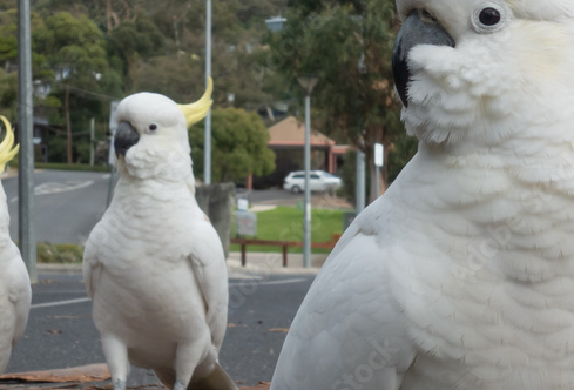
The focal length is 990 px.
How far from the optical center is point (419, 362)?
1951 millimetres

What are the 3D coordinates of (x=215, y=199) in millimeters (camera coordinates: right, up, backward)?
(-1217, -79, -17241)

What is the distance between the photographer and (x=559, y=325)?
192 cm

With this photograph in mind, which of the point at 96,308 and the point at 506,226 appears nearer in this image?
the point at 506,226

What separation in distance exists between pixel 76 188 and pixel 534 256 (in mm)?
41797

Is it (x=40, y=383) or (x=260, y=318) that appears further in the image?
(x=260, y=318)

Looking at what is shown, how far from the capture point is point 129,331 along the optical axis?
15.3 feet

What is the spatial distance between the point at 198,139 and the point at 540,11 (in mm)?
36140

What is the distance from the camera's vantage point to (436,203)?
6.51ft

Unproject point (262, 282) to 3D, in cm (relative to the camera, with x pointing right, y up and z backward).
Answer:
(-38, -139, -1569)

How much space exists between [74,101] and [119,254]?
54617 millimetres

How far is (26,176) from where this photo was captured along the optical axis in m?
14.2

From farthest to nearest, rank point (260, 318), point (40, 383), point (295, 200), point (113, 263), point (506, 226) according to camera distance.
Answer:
point (295, 200)
point (260, 318)
point (40, 383)
point (113, 263)
point (506, 226)

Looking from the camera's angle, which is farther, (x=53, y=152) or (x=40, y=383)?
(x=53, y=152)

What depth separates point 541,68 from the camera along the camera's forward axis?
200 centimetres

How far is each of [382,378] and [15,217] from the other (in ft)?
93.6

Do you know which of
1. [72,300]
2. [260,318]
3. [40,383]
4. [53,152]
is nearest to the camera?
[40,383]

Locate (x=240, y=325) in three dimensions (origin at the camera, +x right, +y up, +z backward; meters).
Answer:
(-0.41, -1.15, -8.72)

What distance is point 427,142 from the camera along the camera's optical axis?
203cm

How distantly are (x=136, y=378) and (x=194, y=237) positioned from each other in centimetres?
199

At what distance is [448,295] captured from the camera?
1.92 meters

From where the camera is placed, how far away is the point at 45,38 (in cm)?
5113

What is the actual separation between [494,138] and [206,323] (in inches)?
117
